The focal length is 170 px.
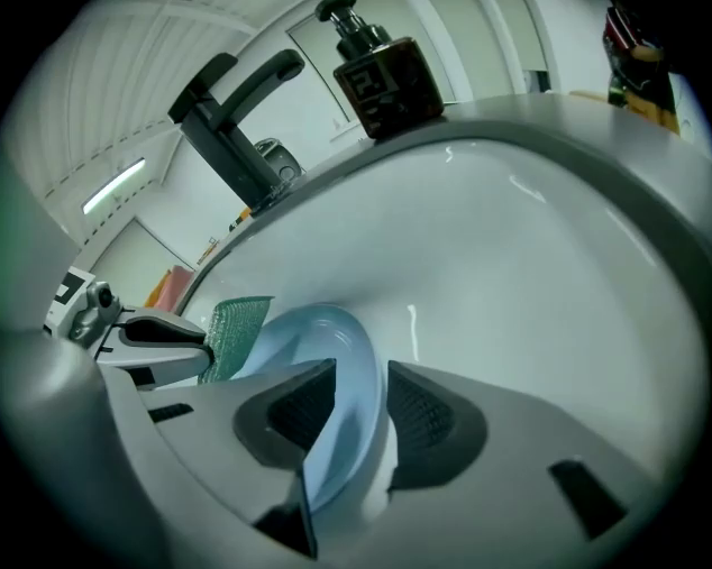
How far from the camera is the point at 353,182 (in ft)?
0.410

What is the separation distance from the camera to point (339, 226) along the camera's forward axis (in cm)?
15.1

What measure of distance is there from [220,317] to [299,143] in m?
2.860

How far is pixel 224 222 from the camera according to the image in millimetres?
3103

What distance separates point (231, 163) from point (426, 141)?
0.193 m

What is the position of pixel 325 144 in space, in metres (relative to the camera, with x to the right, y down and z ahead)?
(-0.445, -1.995, 1.983)

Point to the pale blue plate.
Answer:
(319, 335)

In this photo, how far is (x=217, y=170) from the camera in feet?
0.457

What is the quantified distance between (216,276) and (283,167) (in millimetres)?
1738

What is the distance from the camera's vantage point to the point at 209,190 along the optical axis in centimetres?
249.1

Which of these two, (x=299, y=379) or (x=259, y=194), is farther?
(x=259, y=194)

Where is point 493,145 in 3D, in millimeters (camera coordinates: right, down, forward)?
(72, -73, 58)

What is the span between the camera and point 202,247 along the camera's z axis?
10.618 feet

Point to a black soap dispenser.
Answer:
(385, 76)

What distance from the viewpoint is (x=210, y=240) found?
11.067 ft

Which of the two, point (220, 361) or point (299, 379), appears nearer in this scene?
point (299, 379)

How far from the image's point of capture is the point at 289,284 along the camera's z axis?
21.4cm

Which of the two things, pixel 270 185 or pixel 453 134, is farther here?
pixel 270 185

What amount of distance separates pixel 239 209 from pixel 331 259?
3.846m
